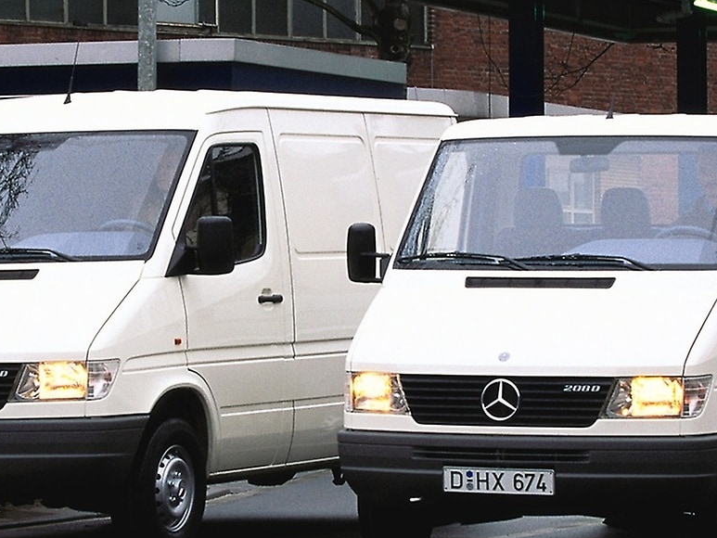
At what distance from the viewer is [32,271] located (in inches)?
502

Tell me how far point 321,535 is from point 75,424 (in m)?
2.86

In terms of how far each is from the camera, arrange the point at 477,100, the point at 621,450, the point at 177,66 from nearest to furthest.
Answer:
the point at 621,450, the point at 177,66, the point at 477,100

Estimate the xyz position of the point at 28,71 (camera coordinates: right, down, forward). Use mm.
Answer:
(-2676, -1600, 20447)

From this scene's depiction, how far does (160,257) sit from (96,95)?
1423mm

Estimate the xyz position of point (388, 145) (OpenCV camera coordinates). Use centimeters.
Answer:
(18, -74, 1521)

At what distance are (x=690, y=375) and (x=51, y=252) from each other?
3400 mm

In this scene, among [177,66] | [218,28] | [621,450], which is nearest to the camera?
[621,450]

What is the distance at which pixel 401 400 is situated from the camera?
11936mm

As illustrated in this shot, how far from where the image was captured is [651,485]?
37.8 ft

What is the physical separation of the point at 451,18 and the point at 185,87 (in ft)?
118

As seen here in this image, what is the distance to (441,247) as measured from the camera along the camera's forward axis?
12772 mm

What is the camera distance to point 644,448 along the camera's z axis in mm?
11537

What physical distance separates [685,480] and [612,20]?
20660 mm

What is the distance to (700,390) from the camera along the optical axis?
38.3 feet

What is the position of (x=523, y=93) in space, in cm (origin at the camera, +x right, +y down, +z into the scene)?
(178, -190, 2750)

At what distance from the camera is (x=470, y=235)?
12758mm

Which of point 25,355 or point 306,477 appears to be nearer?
point 25,355

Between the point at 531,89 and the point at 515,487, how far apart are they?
53.3 ft

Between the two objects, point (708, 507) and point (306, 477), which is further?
point (306, 477)

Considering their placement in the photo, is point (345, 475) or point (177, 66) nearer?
point (345, 475)

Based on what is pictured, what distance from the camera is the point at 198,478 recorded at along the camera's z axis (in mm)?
13290

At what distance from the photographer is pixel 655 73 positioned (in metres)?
58.0
